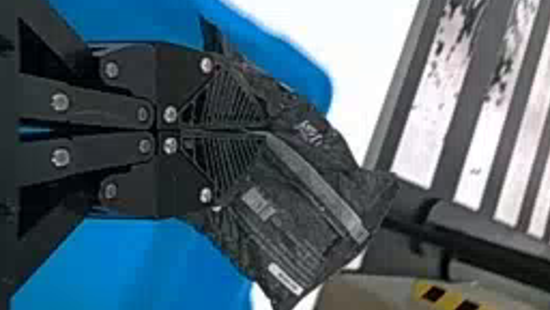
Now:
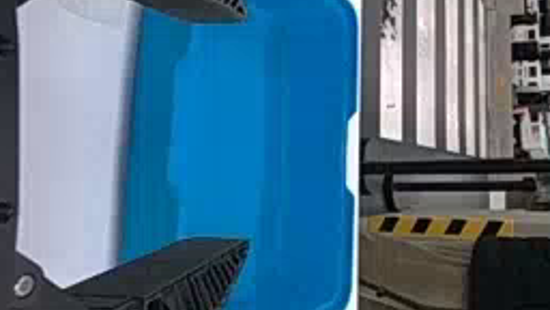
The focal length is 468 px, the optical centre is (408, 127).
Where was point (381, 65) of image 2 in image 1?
[476, 128]
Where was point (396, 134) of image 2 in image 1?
[473, 202]
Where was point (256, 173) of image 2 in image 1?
[144, 243]
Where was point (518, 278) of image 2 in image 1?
out of view
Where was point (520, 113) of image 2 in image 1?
out of view
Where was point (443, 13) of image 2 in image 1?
out of view
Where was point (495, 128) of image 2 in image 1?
out of view
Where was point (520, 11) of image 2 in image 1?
out of view
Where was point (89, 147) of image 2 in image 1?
out of view
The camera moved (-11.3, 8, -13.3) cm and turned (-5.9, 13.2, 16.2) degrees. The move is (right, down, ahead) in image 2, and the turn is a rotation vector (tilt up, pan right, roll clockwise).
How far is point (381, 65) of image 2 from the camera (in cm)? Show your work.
Same point in image 1: (476, 128)
Lens distortion: small
Corrected for the turn = (476, 128) rotated by (5.9, -13.2, -16.2) degrees = (360, 76)
Shift in x = 360 − 381 = -21 px
Pixels from centre = 360 − 408 = -48 px
Depth = (focal length × move right − pixels from centre × move ahead) ÷ shift = (468 × (-11.3) − (-48) × (-13.3)) ÷ (-21) = (-5288.4 − 638.4) ÷ (-21) = -5926.8 ÷ (-21) = 282.2 cm
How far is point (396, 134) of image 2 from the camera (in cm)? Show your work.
Same point in image 1: (473, 202)
Lens distortion: small
Corrected for the turn = (473, 202) rotated by (5.9, -13.2, -16.2) degrees = (377, 148)
Shift in x = 377 − 396 = -19 px
Pixels from centre = 377 − 408 = -31 px
Depth = (focal length × move right − pixels from centre × move ahead) ÷ shift = (468 × (-11.3) − (-31) × (-13.3)) ÷ (-19) = (-5288.4 − 412.3) ÷ (-19) = -5700.7 ÷ (-19) = 300.0 cm
